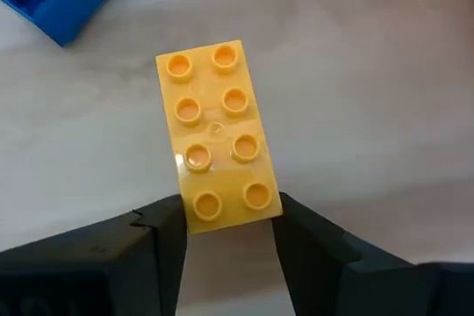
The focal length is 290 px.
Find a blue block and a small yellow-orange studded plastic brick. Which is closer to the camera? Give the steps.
Blue block: pixel (59, 17), depth ≈ 15.8 cm
Small yellow-orange studded plastic brick: pixel (219, 146), depth ≈ 9.2 cm
Depths: 9.2 < 15.8
Closer: small yellow-orange studded plastic brick
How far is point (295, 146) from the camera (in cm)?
15.1
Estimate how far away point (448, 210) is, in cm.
13.8
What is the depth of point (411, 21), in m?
0.155
